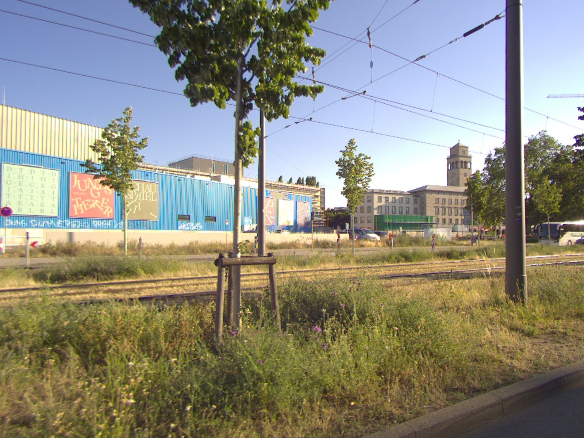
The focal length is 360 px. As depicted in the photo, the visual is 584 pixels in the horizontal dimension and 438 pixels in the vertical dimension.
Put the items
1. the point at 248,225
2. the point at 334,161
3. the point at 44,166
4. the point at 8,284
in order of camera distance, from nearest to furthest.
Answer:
the point at 8,284 < the point at 334,161 < the point at 44,166 < the point at 248,225

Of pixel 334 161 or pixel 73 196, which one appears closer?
pixel 334 161

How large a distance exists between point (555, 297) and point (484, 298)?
4.01 ft

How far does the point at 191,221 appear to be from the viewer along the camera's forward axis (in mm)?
47758

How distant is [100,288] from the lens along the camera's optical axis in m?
9.69

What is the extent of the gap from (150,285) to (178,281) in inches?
37.4

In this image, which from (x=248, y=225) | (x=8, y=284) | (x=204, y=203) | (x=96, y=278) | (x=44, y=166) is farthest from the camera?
(x=248, y=225)

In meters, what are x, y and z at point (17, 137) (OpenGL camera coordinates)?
(-36.71, 10.51, -49.42)

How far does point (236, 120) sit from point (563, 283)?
7346 mm

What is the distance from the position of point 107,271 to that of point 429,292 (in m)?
9.52

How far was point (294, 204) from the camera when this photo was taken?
66.0m

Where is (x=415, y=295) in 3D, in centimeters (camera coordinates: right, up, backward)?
(278, -166, -798)

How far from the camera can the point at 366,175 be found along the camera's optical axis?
20193mm

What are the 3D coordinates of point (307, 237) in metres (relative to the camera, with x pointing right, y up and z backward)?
(1.55, -1.81, -35.94)

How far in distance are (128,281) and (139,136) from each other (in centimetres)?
631

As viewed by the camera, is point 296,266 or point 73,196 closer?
point 296,266

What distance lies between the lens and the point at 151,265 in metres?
12.5

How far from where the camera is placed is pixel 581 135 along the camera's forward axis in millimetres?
9808

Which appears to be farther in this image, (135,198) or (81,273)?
(135,198)

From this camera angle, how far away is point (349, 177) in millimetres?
18779

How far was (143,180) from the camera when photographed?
42.4 m

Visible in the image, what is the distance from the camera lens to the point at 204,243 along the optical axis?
26672 mm

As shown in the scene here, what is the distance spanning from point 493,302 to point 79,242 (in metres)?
23.0
